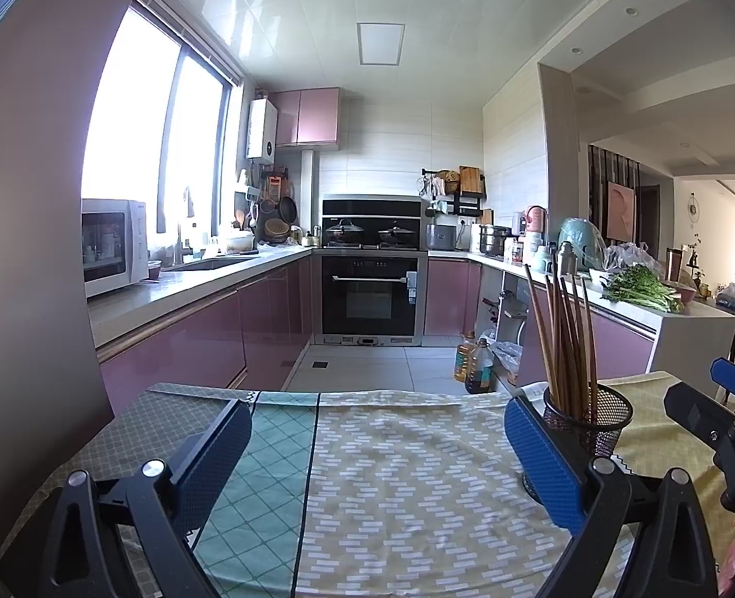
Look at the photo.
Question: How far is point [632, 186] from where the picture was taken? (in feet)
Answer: 8.9 ft.

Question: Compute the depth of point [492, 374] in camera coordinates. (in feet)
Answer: 6.0 ft.

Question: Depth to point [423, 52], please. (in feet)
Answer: 5.7 ft.

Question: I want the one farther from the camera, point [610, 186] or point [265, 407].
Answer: Point [610, 186].

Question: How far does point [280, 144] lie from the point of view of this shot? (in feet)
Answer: 8.3 ft.

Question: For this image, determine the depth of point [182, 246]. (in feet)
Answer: 4.8 ft.

